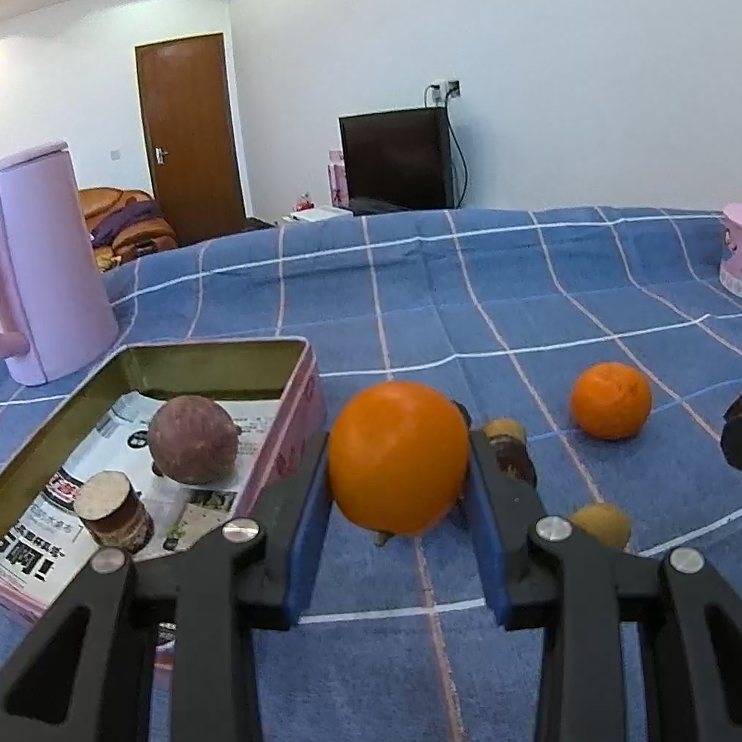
The pink kettle would linger in the frame longest under a pan in which direction, right or left?
Answer:
left
Would moving the orange at [400, 437] a bit to the right, as the camera sees it, bring it sideways closer to the pink kettle?
Answer:
no
If the orange at [400, 437] were moved to exactly where the pink kettle is, would it look bigger in the photo?
Answer:
no
Were the photo printed and hung upside down on a wall, which of the pink kettle or the orange at [400, 437] would be seen nearer the ceiling?
Answer:
the orange
